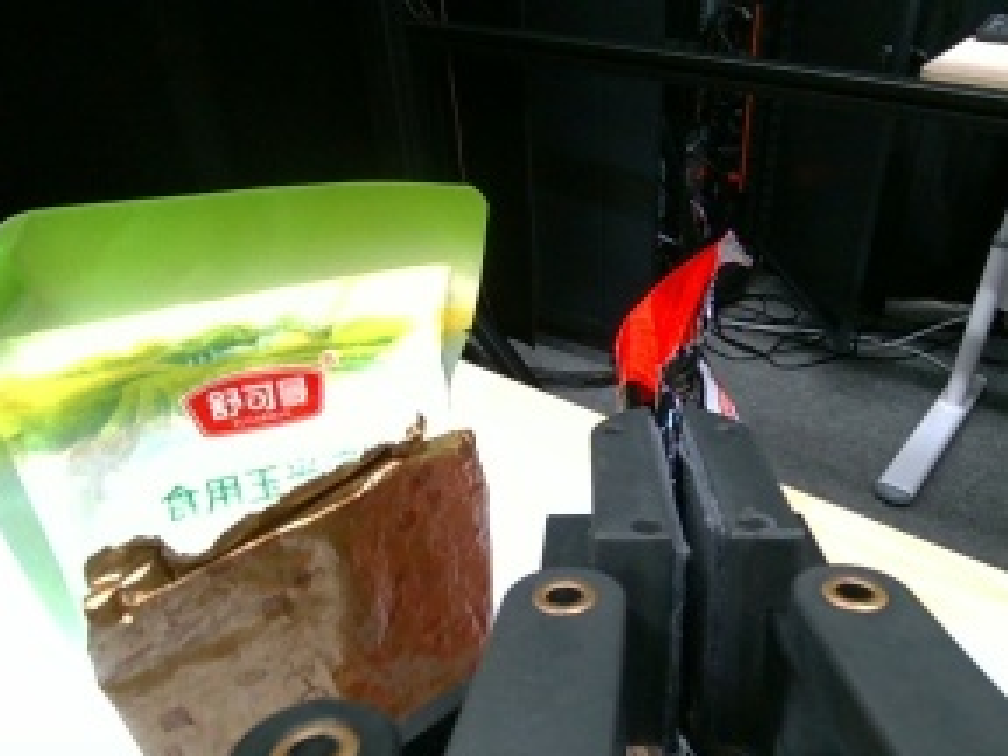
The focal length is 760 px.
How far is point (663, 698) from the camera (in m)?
0.080
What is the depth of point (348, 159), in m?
1.357
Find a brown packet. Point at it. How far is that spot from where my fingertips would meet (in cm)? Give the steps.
Where the fingertips would meet: pixel (660, 464), depth ≈ 11.2 cm
Brown packet: pixel (330, 603), depth ≈ 15.2 cm
Forward = object depth - fingertip depth = 15.2 - 11.2 = 4.0 cm
Right of the fingertips ≈ -6.3 cm
Down from the fingertips ≈ 3.0 cm
Distance = sqrt(forward^2 + right^2 + down^2) = sqrt(4.0^2 + (-6.3)^2 + 3.0^2) = 8.0 cm
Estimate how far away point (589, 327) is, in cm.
176.5
